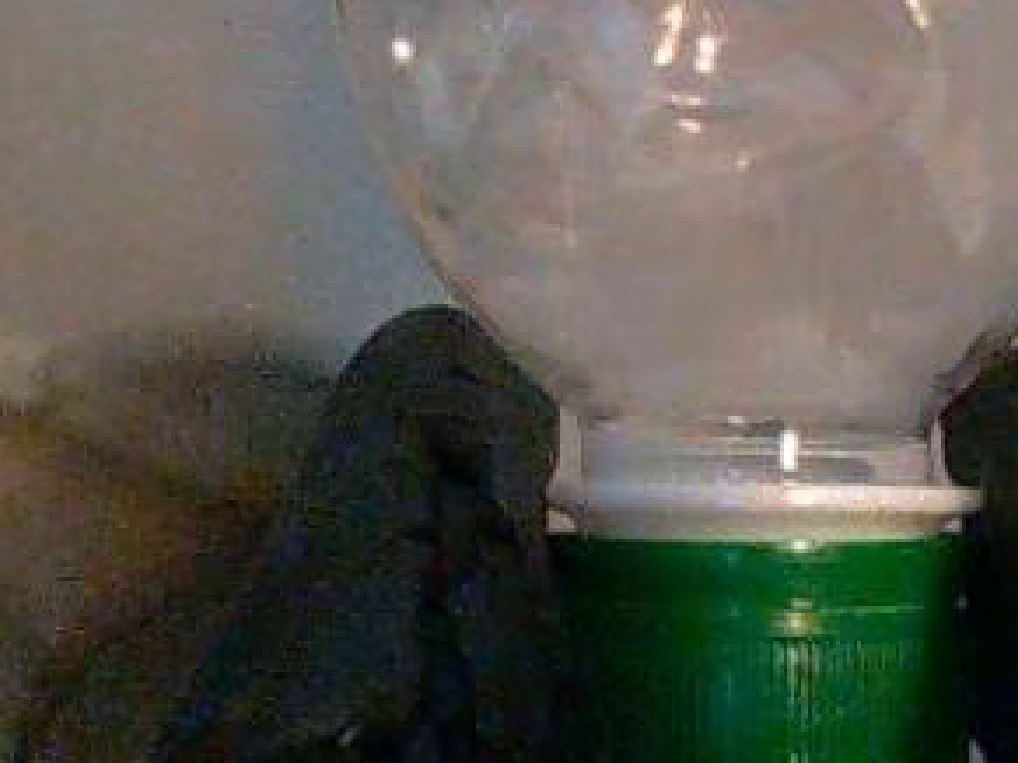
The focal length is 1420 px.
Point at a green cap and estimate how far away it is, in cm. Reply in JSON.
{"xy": [771, 687], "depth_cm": 7.7}
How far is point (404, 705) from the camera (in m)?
0.062
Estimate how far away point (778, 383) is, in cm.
8.3
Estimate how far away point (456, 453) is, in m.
0.079
